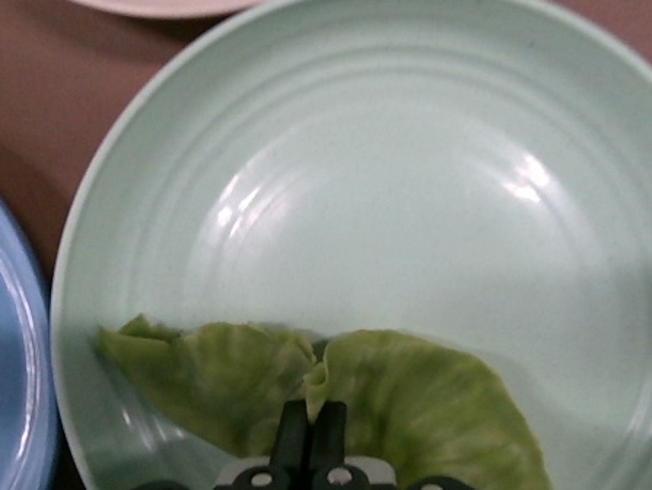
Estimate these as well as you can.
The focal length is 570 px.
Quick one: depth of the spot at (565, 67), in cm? 15.3 cm
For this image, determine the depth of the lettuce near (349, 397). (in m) 0.160 m
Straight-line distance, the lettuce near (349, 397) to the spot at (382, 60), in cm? 9.9 cm
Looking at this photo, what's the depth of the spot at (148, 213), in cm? 17.8 cm
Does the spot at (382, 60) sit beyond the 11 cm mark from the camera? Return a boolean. true
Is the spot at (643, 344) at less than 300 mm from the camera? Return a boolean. true
